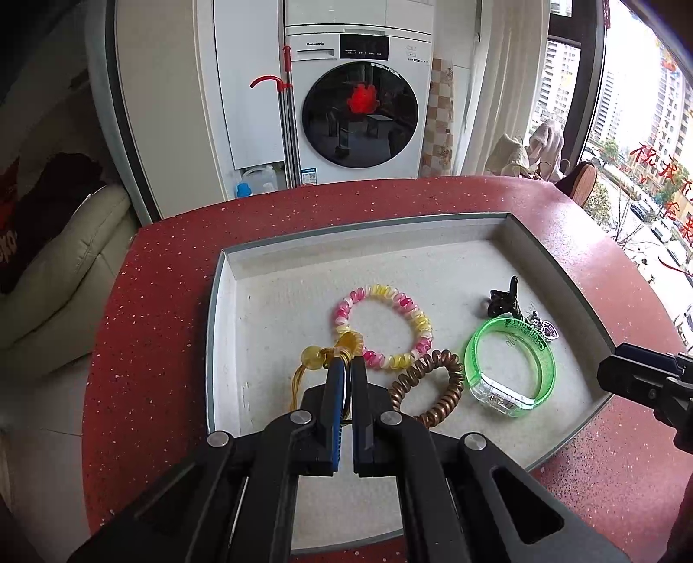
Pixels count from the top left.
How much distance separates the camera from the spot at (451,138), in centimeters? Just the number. 110.3
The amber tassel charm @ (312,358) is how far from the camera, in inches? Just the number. 5.2
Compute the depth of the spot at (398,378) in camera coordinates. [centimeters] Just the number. 15.3
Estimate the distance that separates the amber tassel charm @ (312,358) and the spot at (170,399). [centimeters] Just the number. 12.2
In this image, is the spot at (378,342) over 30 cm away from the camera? No.
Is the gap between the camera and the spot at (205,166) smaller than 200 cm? Yes.
